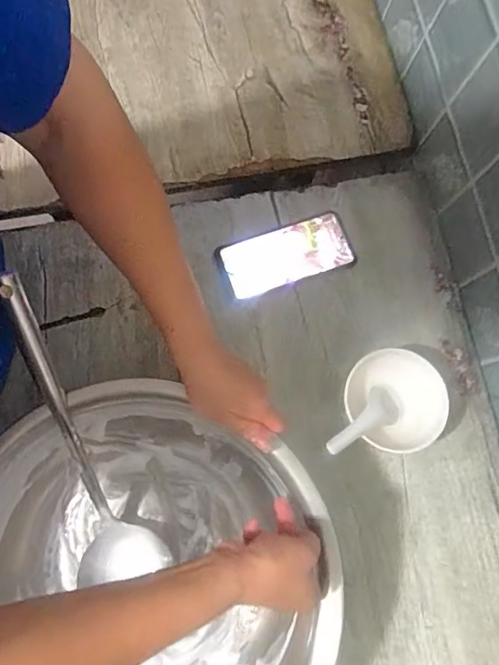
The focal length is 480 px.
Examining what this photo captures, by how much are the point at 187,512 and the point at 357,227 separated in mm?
403

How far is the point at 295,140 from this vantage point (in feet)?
2.13

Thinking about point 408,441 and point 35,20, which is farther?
point 408,441

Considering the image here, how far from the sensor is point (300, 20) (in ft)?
2.22

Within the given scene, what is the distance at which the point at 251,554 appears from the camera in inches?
14.62

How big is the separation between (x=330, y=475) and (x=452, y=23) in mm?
523

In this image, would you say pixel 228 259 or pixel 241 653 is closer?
pixel 241 653

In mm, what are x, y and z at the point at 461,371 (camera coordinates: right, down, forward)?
(250, 48, 604)

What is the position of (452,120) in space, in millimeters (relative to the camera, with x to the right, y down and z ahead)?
(233, -247, 591)

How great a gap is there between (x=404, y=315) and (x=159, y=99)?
425 mm

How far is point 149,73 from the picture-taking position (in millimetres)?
651

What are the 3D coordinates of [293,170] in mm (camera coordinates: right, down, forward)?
(54, -212, 643)

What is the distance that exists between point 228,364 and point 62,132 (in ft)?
0.76

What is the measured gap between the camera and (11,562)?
469 millimetres

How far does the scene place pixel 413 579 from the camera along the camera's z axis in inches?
21.48

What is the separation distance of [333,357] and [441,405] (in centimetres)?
13.0

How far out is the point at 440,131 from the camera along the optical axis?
61.1 centimetres

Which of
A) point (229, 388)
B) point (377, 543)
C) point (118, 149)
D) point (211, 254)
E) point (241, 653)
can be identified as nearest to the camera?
point (118, 149)

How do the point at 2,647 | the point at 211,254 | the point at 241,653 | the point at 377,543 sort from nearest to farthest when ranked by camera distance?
the point at 2,647
the point at 241,653
the point at 377,543
the point at 211,254

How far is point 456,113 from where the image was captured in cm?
58.1

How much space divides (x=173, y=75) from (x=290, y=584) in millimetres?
626

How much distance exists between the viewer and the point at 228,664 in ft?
1.60

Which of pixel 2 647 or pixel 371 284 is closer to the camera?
pixel 2 647
